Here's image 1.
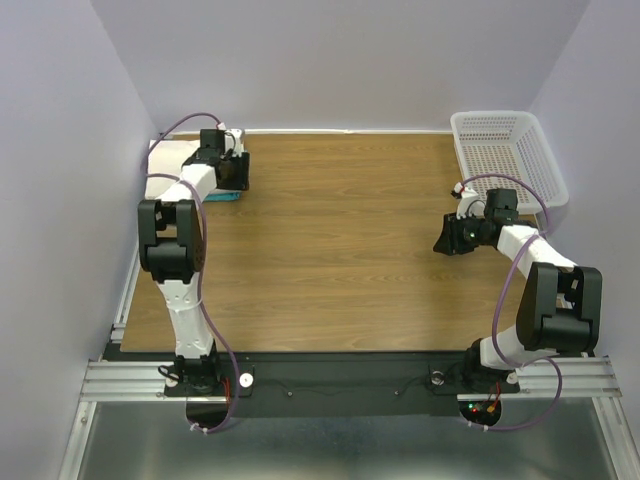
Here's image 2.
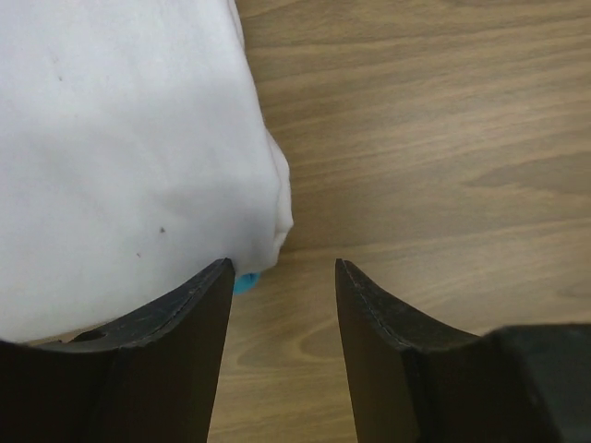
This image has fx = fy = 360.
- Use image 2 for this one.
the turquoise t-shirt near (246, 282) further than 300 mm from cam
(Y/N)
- N
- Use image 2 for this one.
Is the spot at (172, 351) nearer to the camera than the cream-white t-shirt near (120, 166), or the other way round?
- the spot at (172, 351)
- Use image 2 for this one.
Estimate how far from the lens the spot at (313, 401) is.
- 211 mm
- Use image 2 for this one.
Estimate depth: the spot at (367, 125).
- 184 mm
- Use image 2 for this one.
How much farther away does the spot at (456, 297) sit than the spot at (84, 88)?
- 72 mm
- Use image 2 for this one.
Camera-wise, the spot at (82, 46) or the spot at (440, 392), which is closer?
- the spot at (440, 392)
